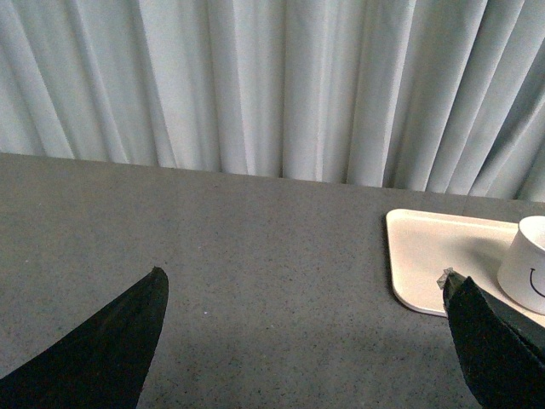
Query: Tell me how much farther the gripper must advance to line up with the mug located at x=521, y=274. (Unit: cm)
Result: ~22.1cm
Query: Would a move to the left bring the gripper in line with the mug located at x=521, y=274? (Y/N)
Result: N
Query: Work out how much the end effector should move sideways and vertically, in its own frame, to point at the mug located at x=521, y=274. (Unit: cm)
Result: right: 27.9cm, then down: 19.0cm
